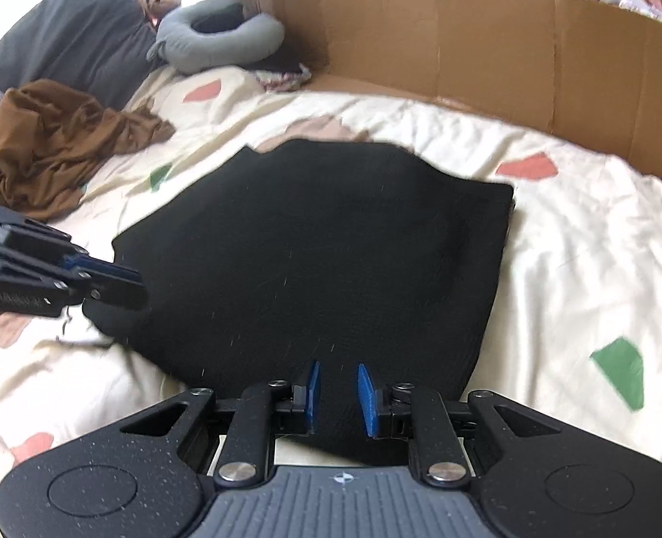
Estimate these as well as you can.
Prompt: What's the depth of the spot at pixel x=473, y=127 in this frame? Report lengths in m.
Response: about 0.417 meters

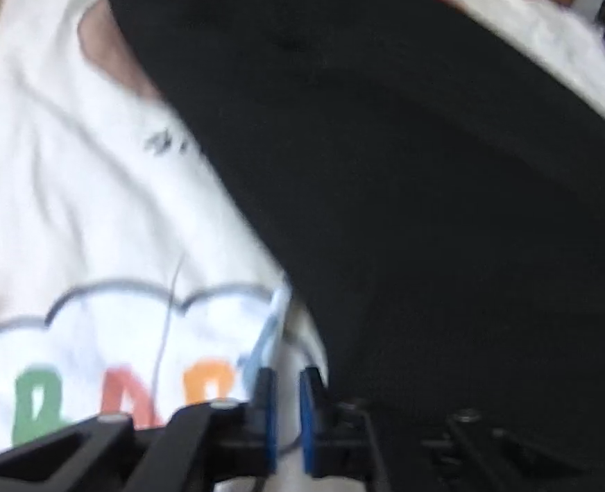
Prompt: What's the depth of the spot at pixel x=163, y=171 in this frame? Report lengths in m.
Response: about 0.271 meters

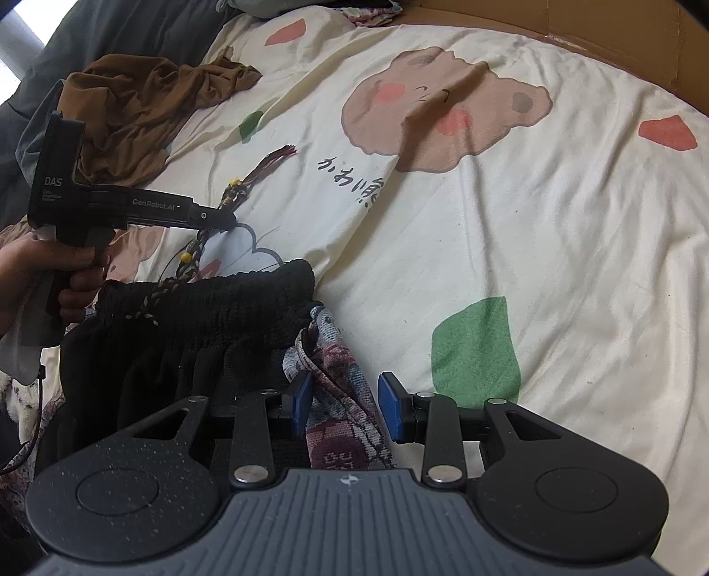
Prompt: What's the depth of the spot at pixel x=224, y=267 in this frame? Report lengths in m.
Response: about 0.270 meters

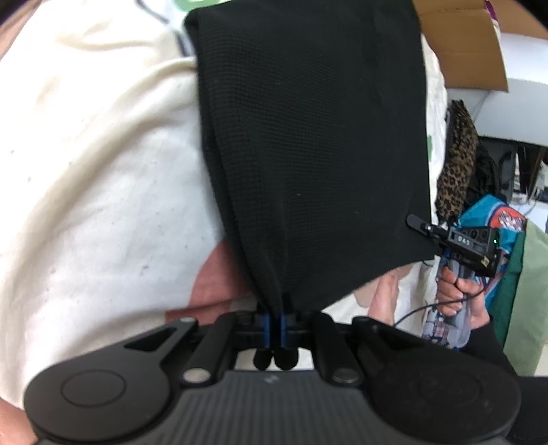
Prompt: What's the depth of the spot at pixel x=281, y=150 in this frame? Report lengths in m.
Response: about 0.140 meters

